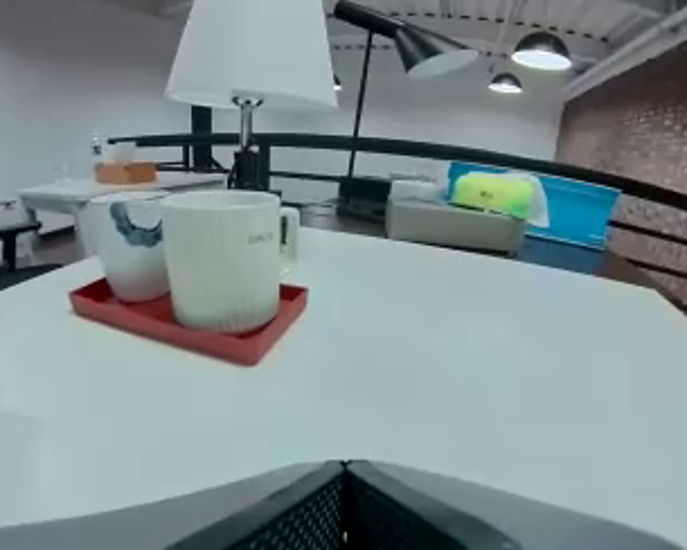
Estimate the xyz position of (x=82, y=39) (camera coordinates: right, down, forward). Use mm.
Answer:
(-2881, -2647, 2823)

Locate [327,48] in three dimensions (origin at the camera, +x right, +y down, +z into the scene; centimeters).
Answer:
(-1.9, -27.6, 37.6)

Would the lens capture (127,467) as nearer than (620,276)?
Yes

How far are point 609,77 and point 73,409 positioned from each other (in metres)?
5.66

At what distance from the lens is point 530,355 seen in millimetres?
256

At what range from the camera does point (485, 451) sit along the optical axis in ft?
0.53

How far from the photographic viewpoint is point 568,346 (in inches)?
10.78

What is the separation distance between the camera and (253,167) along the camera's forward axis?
443 mm

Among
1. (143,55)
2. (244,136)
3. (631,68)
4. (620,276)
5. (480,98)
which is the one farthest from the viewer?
(480,98)

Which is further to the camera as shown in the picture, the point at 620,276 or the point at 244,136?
the point at 620,276

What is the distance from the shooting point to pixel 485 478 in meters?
0.14

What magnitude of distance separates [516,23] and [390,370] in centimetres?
549.9

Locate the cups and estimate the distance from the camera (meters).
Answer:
(226,260), 0.221 meters

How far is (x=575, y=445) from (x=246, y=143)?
463 mm

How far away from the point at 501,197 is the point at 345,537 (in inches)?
22.96

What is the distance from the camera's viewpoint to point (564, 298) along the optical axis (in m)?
0.38

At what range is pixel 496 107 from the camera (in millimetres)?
4883

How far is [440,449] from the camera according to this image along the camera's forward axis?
0.536ft
